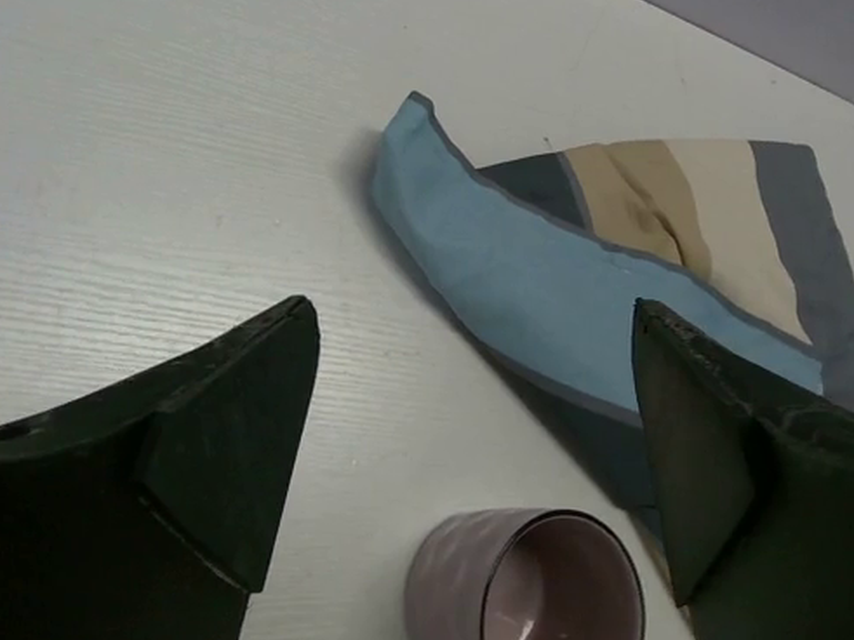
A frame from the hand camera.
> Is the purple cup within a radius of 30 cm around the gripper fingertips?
Yes
